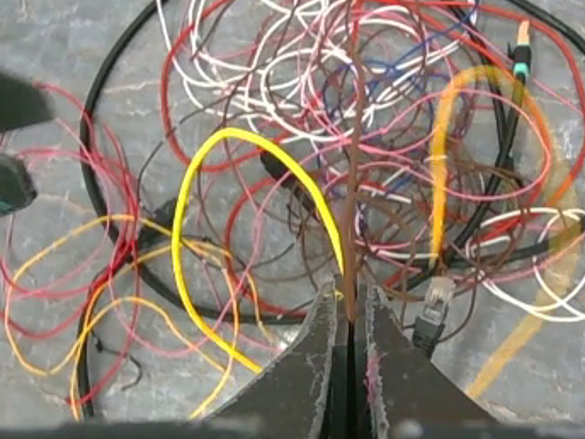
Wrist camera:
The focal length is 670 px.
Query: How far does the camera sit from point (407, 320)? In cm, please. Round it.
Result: approximately 39cm
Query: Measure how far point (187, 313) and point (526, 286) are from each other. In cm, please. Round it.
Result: approximately 21cm
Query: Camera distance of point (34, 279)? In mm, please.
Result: approximately 465mm
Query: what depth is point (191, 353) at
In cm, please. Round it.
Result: approximately 42cm
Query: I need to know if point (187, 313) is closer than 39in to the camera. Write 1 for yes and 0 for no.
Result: 1
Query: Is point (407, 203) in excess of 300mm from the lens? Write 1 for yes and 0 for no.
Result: 1
